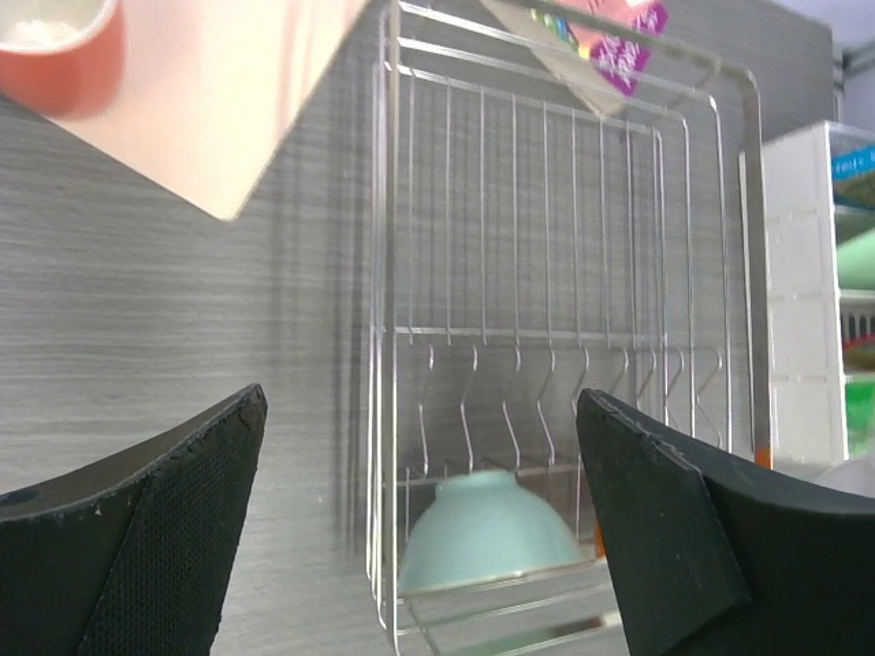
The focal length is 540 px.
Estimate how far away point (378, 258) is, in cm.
40.1
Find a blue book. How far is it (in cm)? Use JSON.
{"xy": [855, 167], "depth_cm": 49.2}
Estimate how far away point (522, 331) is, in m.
0.451
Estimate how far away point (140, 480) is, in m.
0.082
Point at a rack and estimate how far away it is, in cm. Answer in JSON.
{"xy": [563, 252], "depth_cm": 47.4}
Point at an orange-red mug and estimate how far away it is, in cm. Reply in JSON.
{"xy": [62, 47], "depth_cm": 23.7}
